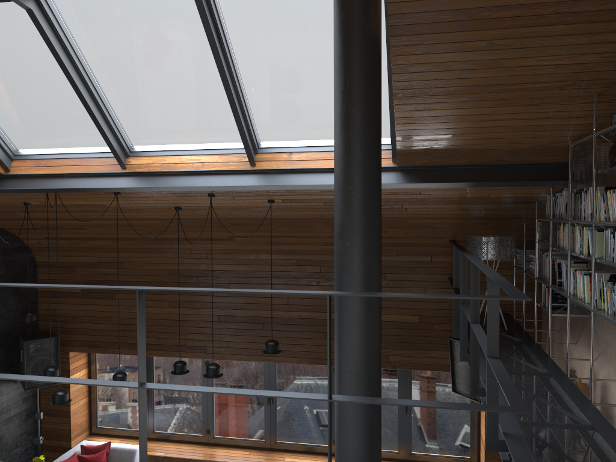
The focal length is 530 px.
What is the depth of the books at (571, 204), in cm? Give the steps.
Edge pixels: (567, 188), (567, 218)
Physical size ≈ 25.4 cm
Size in the image = 218 - 188 = 30 px
Distance from the camera = focal length · physical size / size in the image = 530 · 25.4 / 30 = 448.7 cm
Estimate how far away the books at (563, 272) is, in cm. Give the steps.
Edge pixels: (562, 259), (563, 289)
Physical size ≈ 26.0 cm
Size in the image = √((563 - 562)² + (289 - 259)²) = 30 px
Distance from the camera = focal length · physical size / size in the image = 530 · 26.0 / 30 = 459.3 cm
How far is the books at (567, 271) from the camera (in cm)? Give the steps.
Edge pixels: (566, 259), (566, 291)
Physical size ≈ 27.1 cm
Size in the image = 291 - 259 = 32 px
Distance from the camera = focal length · physical size / size in the image = 530 · 27.1 / 32 = 448.8 cm
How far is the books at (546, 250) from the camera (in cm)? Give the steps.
Edge pixels: (536, 250), (559, 250)
Physical size ≈ 23.0 cm
Size in the image = 559 - 536 = 23 px
Distance from the camera = focal length · physical size / size in the image = 530 · 23.0 / 23 = 530.0 cm
